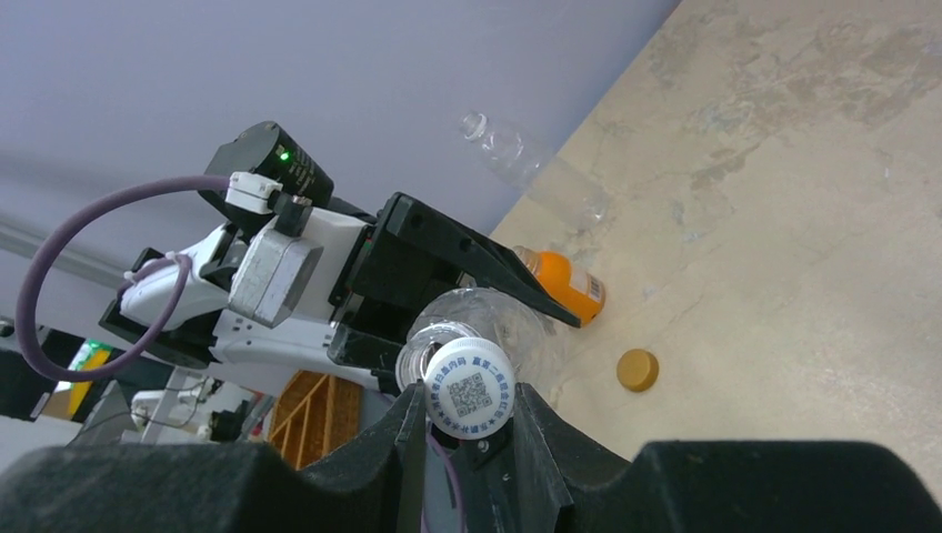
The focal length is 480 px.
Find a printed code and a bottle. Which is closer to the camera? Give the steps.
Printed code: pixel (466, 391), depth ≈ 14.1 cm
Bottle: pixel (521, 160), depth ≈ 54.2 cm
Depths: 14.1 < 54.2
Closer: printed code
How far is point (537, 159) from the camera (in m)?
0.550
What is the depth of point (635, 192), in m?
0.578
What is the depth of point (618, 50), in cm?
71.9
